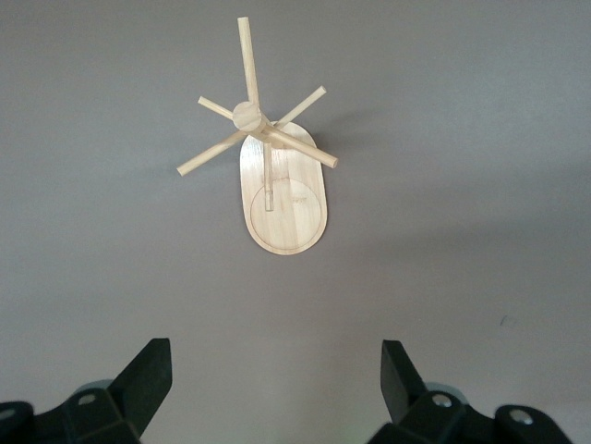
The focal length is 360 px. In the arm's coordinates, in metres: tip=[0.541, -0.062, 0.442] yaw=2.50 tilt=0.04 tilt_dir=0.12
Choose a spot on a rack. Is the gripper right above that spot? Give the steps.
Rack: pixel (282, 195)
Spot straight below the gripper: (300, 232)
Offset right in the picture ~ -0.029 m
Offset up in the picture ~ 0.062 m
Picture right, in the arm's axes = (cos(yaw), sin(yaw)) = (cos(2.50), sin(2.50)) = (-0.801, 0.598)
Picture up, in the arm's axes = (-sin(yaw), cos(yaw)) = (-0.598, -0.801)
Move = offset right * picture right + offset up * picture up = -0.029 * (-0.801, 0.598) + 0.062 * (-0.598, -0.801) = (-0.014, -0.067) m
Goal = tip + move = (0.541, -0.062) + (-0.014, -0.067) = (0.527, -0.129) m
Distance to move = sqrt((-0.014)**2 + (-0.067)**2) = 0.068 m
Lined up (within 0.02 m)? 0.068 >= 0.02, so no
